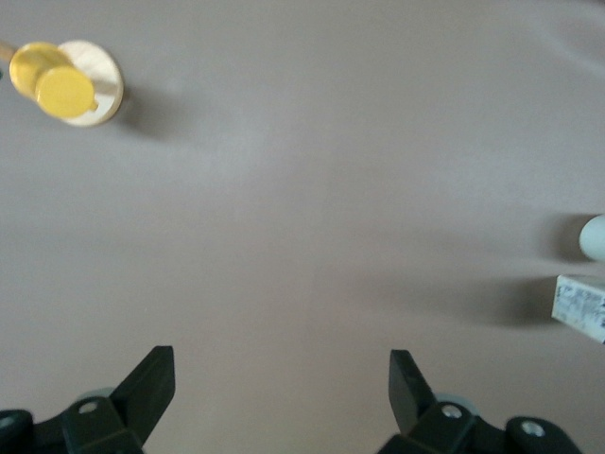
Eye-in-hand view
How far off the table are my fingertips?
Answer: 44.7 cm
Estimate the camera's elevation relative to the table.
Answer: 60.1 cm
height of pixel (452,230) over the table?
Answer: 0.0 cm
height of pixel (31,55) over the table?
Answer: 14.7 cm
